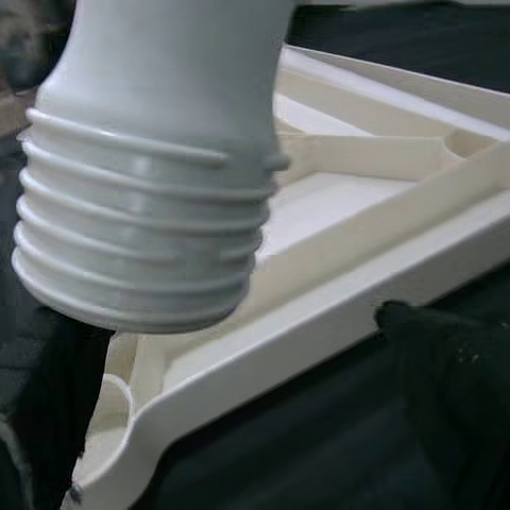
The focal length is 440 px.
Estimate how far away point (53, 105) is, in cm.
6.4
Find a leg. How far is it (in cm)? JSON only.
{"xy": [145, 181], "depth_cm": 6.2}
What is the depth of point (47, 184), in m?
0.067
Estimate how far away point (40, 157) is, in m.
0.066
